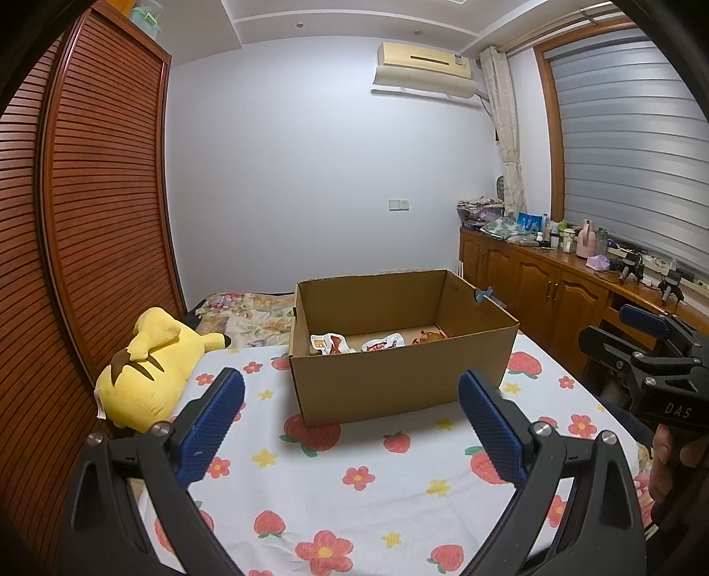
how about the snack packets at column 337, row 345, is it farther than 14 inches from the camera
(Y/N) Y
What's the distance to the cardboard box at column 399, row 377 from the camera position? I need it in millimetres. approximately 317 millimetres
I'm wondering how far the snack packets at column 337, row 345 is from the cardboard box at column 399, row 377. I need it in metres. approximately 0.191 metres
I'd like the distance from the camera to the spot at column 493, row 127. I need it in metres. approximately 1.958 metres
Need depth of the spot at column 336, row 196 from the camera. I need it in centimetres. approximately 205.0 centimetres
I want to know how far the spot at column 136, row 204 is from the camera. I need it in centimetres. approximately 77.4 centimetres
